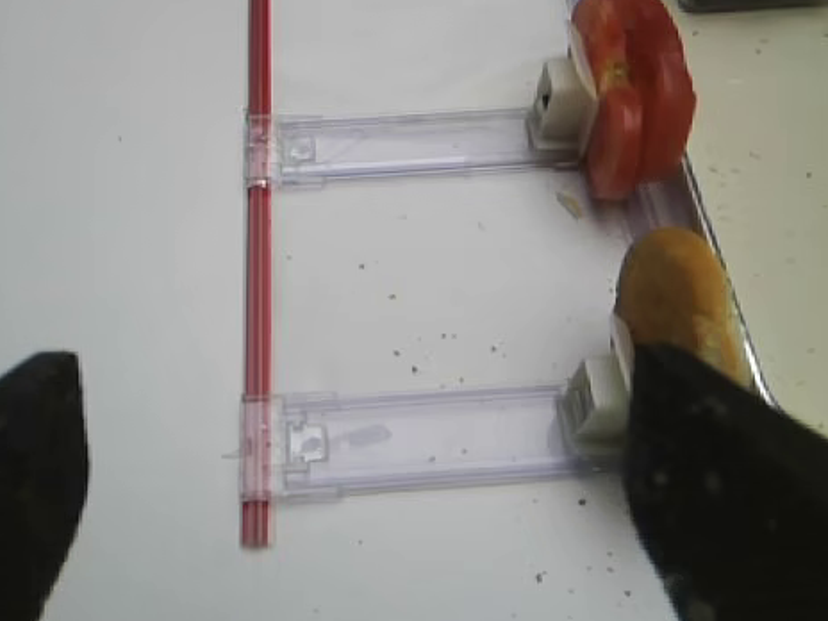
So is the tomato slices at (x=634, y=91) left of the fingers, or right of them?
right

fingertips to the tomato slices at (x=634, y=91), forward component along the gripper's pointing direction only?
about 22.9 centimeters

